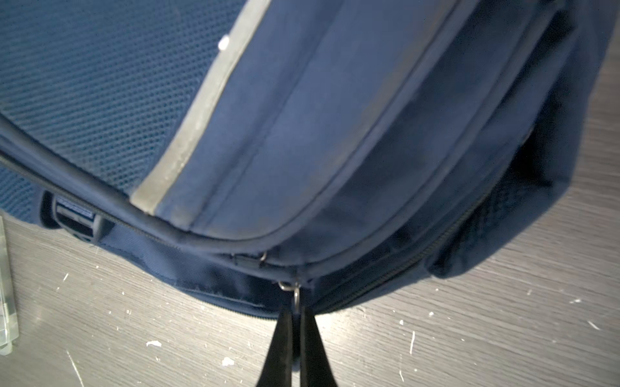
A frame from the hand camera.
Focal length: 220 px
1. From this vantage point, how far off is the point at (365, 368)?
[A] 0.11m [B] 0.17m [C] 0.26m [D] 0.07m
B
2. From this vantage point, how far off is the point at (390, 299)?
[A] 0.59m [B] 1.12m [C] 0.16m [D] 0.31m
C
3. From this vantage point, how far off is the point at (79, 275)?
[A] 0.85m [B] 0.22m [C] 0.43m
B
